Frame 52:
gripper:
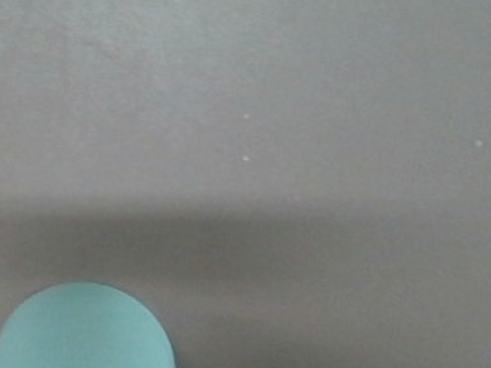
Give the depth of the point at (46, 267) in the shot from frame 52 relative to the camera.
Maybe 0.274 m.

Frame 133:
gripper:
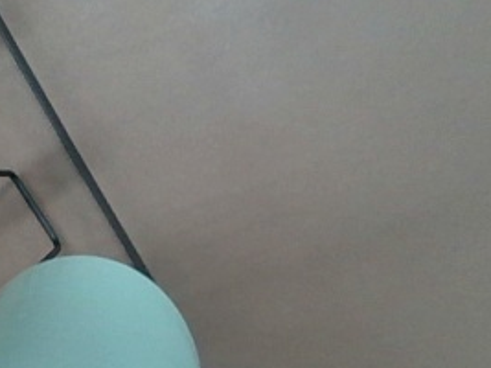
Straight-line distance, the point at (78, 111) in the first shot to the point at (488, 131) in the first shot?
That's roughly 0.157 m.

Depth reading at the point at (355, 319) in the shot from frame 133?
Around 0.351 m.

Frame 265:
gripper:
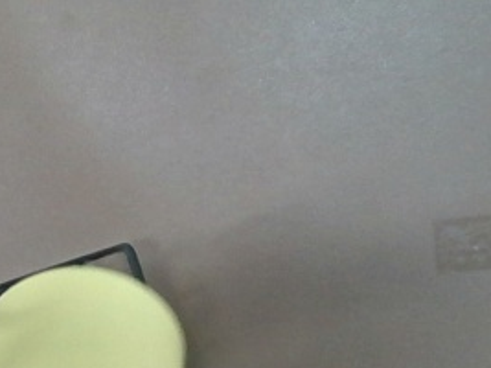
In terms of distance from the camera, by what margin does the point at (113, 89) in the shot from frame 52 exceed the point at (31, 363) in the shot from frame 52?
0.062 m.

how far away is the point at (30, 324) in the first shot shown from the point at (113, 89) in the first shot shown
It comes to 0.095 m.

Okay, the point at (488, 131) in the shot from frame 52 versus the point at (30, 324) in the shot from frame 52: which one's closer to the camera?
Should be the point at (30, 324) in the shot from frame 52.

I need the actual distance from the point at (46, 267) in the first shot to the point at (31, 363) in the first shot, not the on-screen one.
Roughly 0.070 m in a straight line.

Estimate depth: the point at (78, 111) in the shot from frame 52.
The depth is 0.271 m.

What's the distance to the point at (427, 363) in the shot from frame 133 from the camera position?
Maybe 0.356 m.

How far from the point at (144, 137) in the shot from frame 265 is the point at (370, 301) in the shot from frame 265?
About 0.122 m.

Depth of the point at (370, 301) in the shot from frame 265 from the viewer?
I'd say 0.321 m.

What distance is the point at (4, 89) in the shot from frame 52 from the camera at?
0.266 m from the camera.

